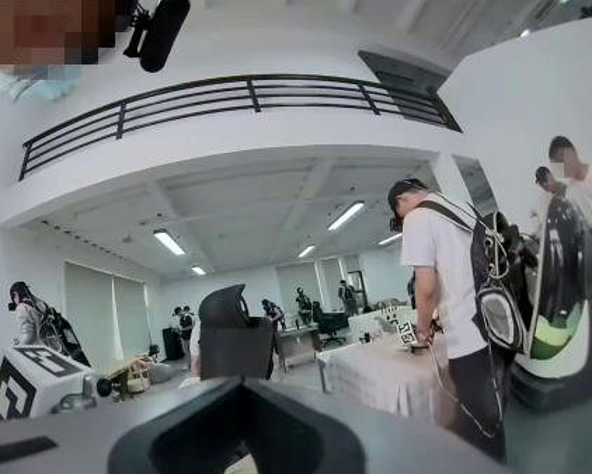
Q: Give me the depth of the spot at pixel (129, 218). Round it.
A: 259 cm
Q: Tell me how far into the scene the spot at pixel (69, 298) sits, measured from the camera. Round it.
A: 218 cm
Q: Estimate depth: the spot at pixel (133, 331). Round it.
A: 347 cm
